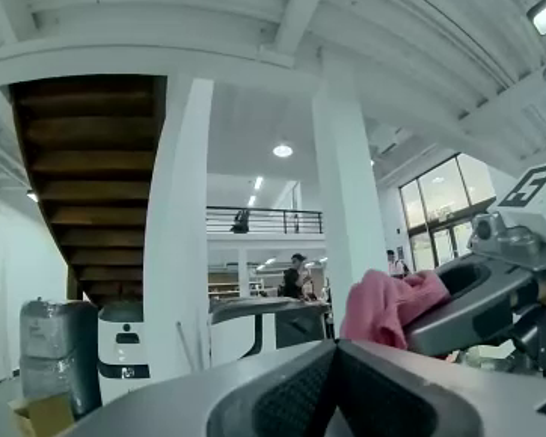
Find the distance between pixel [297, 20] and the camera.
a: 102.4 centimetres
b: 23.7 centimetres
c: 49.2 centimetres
a
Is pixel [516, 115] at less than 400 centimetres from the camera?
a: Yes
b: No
a
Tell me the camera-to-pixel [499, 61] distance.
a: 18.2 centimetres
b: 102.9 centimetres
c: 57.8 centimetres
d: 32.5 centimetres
b
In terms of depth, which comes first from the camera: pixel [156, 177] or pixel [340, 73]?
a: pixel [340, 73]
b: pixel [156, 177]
b
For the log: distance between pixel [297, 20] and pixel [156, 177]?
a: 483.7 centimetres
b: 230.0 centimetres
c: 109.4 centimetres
c
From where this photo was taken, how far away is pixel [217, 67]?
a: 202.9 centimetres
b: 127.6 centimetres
b
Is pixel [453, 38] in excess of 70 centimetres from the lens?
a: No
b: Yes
b
